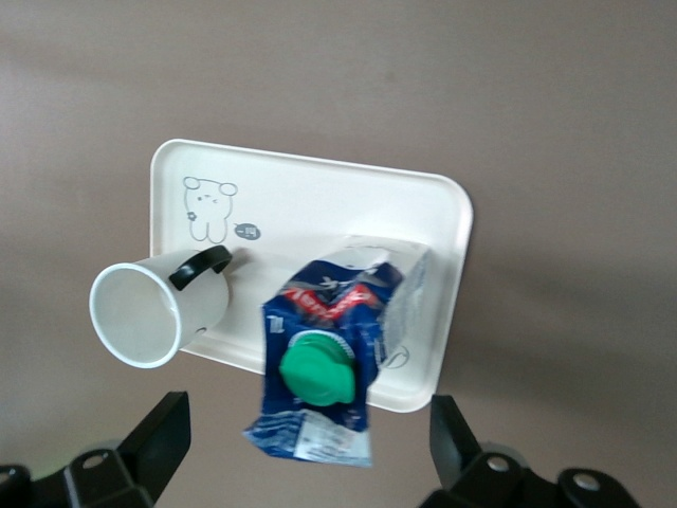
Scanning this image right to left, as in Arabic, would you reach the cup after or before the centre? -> after
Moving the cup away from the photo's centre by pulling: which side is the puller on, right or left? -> left
